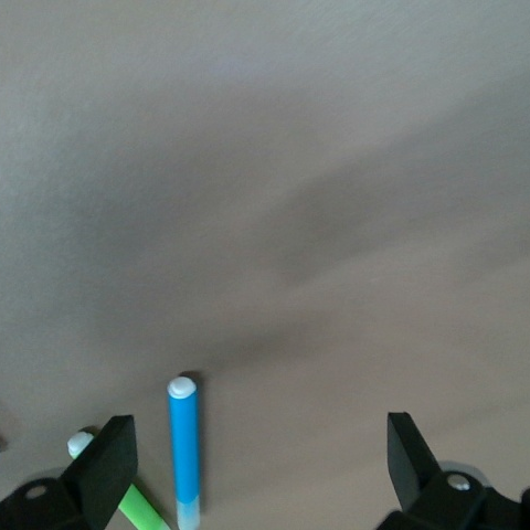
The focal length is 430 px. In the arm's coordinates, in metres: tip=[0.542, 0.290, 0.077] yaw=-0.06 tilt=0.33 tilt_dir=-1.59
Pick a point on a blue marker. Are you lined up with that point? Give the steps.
Blue marker: pixel (181, 389)
Going straight down, the gripper lands at: (267, 310)
Error right in the image ≈ -0.052 m
Error up in the image ≈ -0.048 m
Image right, in the arm's axes = (cos(yaw), sin(yaw)) = (cos(-0.06), sin(-0.06)) = (0.998, -0.060)
Image up, in the arm's axes = (-sin(yaw), cos(yaw)) = (0.060, 0.998)
Move = error right × image right + error up × image up = -0.052 × (0.998, -0.060) + (-0.048) × (0.060, 0.998) = (-0.055, -0.045) m
Target = tip + move = (0.542, 0.290) + (-0.055, -0.045) = (0.487, 0.245) m
Length of the move = √((-0.055)² + (-0.045)²) = 0.071 m
Lined up (within 0.02 m)? 0.071 ≥ 0.02, so no
